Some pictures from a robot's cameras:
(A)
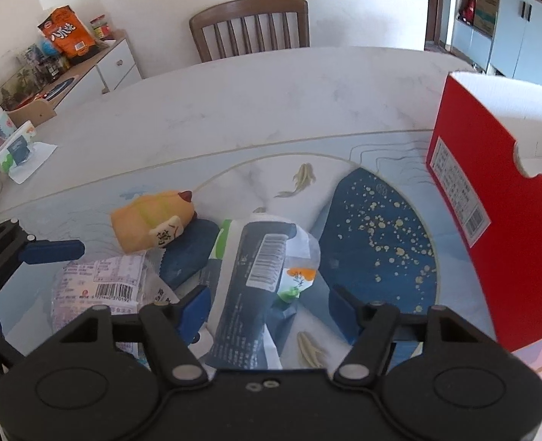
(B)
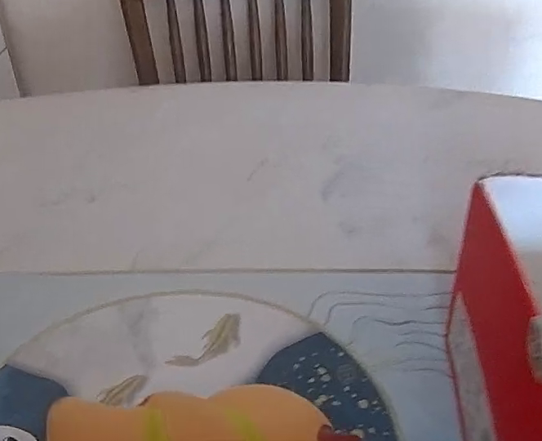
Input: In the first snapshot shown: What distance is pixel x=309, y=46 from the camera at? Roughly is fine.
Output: Looks like 96 centimeters.
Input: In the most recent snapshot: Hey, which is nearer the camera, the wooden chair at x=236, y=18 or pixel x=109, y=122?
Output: Pixel x=109, y=122 sits closer.
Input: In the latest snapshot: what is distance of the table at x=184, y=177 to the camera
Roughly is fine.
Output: About 49 centimeters.
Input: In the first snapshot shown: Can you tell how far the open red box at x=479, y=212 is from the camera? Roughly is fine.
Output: Somewhere near 18 centimeters.
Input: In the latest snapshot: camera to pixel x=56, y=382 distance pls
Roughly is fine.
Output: That's 33 centimeters.
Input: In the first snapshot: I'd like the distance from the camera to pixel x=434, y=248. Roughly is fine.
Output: Its depth is about 21 centimeters.
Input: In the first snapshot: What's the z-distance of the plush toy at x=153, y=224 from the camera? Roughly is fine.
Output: About 22 centimeters from the camera.
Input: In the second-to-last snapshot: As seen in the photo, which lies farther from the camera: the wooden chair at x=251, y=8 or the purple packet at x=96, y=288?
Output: the wooden chair
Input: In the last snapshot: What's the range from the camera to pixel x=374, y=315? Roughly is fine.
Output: That's 36 centimeters.
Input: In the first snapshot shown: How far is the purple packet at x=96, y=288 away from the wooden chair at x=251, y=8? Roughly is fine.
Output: Around 109 centimeters.
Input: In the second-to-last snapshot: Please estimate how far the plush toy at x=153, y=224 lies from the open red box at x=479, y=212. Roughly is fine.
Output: I get 26 centimeters.
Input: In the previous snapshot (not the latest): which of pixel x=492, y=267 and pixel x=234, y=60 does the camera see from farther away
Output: My answer is pixel x=234, y=60.
